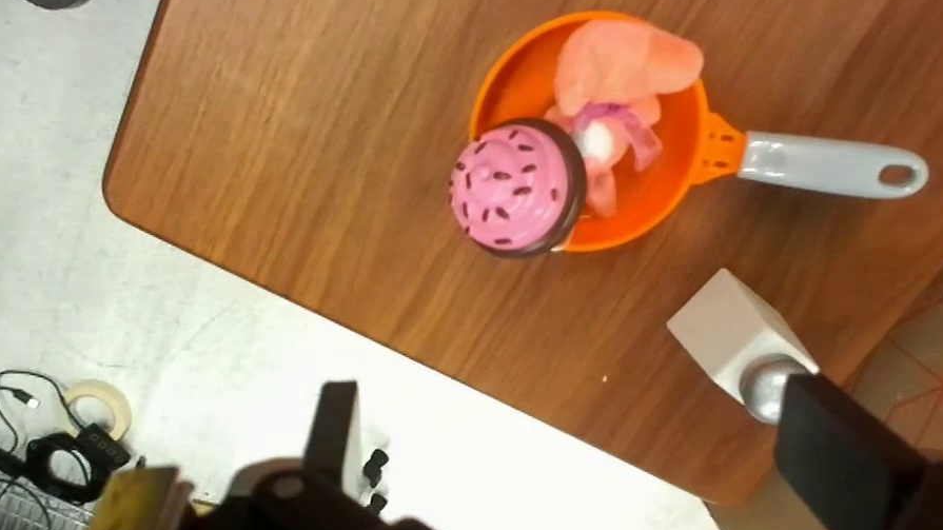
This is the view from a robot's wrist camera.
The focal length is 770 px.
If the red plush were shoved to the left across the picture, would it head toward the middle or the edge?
the middle
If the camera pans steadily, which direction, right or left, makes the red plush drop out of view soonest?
left
